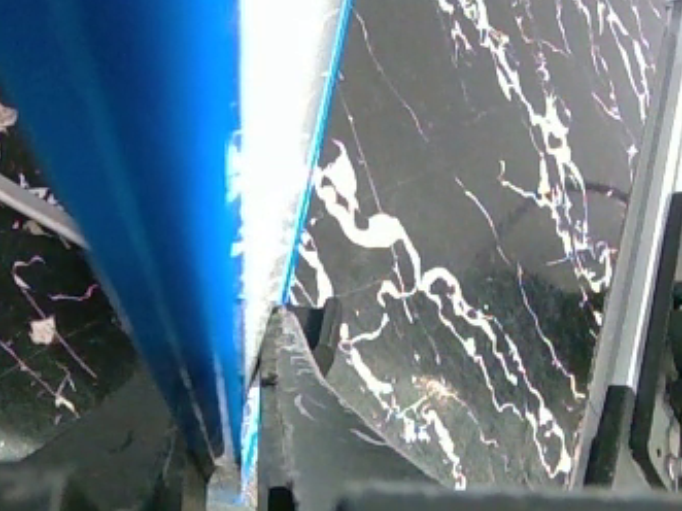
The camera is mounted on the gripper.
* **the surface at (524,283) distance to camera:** 373 millimeters
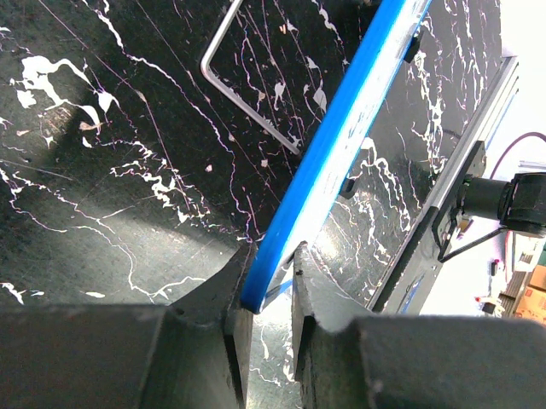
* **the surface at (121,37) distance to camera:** 171 millimeters
